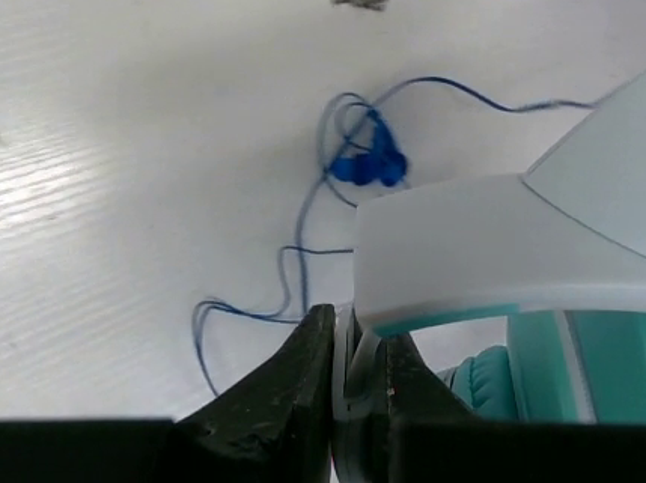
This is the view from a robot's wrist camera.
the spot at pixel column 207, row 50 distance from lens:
10.9 inches
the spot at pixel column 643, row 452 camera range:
1.3 inches
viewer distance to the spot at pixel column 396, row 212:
4.3 inches
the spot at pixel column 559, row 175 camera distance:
3.9 inches
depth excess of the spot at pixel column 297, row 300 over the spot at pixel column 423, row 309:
8.3 inches
